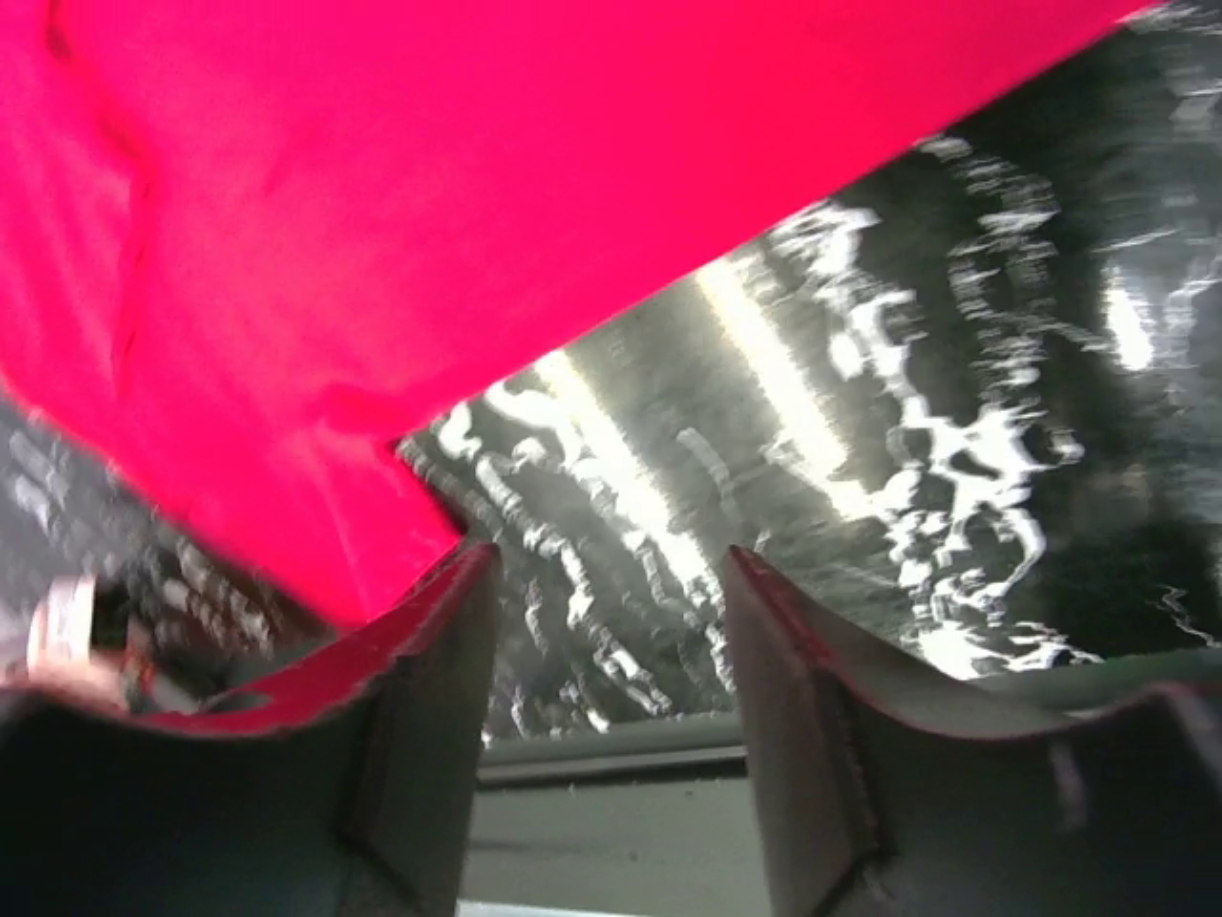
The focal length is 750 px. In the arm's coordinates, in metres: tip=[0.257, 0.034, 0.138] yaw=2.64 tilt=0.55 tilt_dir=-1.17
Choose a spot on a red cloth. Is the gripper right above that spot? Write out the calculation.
Red cloth: at (294, 224)
Going straight down, the gripper lands at: (779, 343)
Error right in the image ≈ -0.205 m
Error up in the image ≈ 0.022 m
Image right, in the arm's axes = (cos(yaw), sin(yaw)) = (cos(2.64), sin(2.64)) = (-0.877, 0.481)
Image up, in the arm's axes = (-sin(yaw), cos(yaw)) = (-0.481, -0.877)
Move = error right × image right + error up × image up = -0.205 × (-0.877, 0.481) + 0.022 × (-0.481, -0.877) = (0.169, -0.118) m
Target = tip + move = (0.257, 0.034) + (0.169, -0.118) = (0.426, -0.084) m
Distance to move = √(0.169² + (-0.118)²) = 0.206 m
Lined up (within 0.02 m)? 0.206 ≥ 0.02, so no
